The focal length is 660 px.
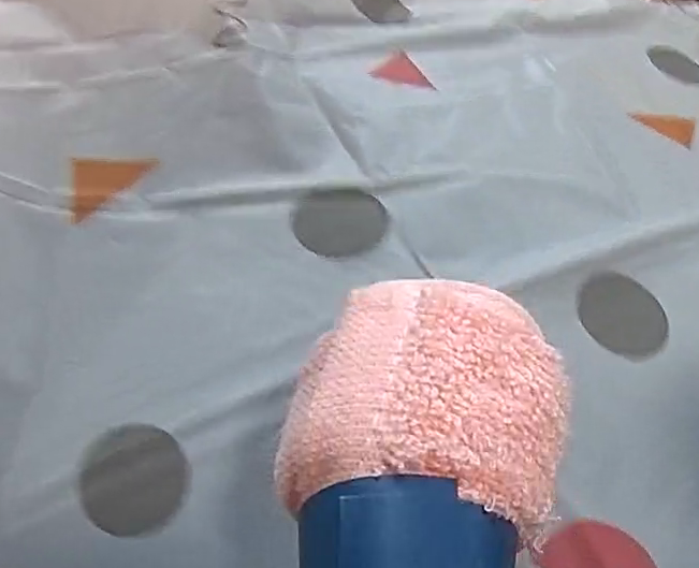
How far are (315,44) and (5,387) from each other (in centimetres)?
17.9

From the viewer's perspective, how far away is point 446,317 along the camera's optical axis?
11.5 centimetres

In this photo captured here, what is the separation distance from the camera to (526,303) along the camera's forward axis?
0.641 feet

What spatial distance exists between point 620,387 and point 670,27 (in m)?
0.236

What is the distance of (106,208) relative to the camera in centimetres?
20.8

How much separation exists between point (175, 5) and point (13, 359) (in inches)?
5.98

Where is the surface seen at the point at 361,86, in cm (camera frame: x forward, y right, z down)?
(25.4, 0.4, -7.9)

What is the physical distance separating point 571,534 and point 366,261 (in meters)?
0.100

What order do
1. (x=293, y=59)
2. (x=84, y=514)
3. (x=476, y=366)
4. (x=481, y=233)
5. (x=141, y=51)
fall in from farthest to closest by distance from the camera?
1. (x=293, y=59)
2. (x=141, y=51)
3. (x=481, y=233)
4. (x=84, y=514)
5. (x=476, y=366)

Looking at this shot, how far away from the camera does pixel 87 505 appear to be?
0.511 feet

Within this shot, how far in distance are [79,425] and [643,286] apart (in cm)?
17.8

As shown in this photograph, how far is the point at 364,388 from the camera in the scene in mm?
107

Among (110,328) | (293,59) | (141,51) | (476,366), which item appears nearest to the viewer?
(476,366)

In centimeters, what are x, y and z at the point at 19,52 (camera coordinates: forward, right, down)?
(21.2, -11.9, -9.2)

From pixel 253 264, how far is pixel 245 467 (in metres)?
0.065

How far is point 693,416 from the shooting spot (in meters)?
0.173

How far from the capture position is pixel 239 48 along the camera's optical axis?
0.805 feet

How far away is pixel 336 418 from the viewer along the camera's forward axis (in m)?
0.106

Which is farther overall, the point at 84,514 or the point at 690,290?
the point at 690,290

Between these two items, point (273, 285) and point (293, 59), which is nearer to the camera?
point (273, 285)

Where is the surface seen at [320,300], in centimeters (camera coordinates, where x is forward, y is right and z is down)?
(19.5, -0.8, 0.5)

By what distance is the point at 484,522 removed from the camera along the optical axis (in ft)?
0.309
